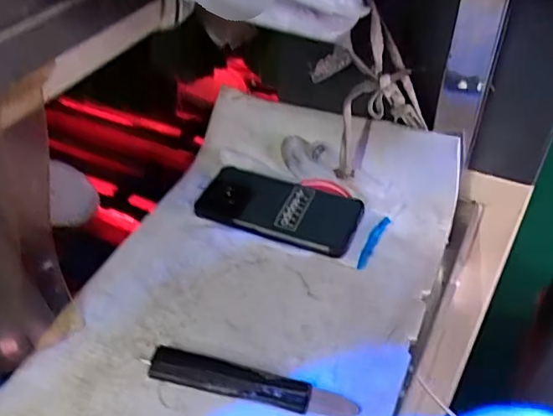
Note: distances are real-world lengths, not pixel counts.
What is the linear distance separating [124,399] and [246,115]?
35.4cm

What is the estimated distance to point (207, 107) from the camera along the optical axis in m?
0.79

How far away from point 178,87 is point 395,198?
34.7cm

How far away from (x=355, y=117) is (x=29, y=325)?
0.39 meters

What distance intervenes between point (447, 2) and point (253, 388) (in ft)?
1.31

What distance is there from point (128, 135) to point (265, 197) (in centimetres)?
24.9

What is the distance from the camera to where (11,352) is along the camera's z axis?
1.522 feet

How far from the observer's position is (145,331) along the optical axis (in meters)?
0.49

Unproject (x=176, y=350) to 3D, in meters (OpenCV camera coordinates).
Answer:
(-0.084, 0.119, 0.471)

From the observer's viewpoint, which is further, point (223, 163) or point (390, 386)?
point (223, 163)

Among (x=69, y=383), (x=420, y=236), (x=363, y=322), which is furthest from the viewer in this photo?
(x=420, y=236)

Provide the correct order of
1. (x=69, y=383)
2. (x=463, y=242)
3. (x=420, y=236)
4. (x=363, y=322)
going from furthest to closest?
(x=463, y=242) > (x=420, y=236) > (x=363, y=322) > (x=69, y=383)

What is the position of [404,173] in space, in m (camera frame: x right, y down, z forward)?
(0.134, -0.036, 0.589)

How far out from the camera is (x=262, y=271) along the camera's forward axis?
0.54 meters

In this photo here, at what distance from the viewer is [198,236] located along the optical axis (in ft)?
1.87

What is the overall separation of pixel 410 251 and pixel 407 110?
0.14 m

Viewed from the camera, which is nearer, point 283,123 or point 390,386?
point 390,386

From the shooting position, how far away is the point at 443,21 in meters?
0.59

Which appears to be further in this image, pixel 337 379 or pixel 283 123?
pixel 283 123

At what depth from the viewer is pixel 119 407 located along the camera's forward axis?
17.13 inches

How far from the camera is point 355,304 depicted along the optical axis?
0.51 meters

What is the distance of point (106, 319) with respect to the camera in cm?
49.8

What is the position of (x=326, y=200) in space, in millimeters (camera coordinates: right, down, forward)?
(53, -8, 593)
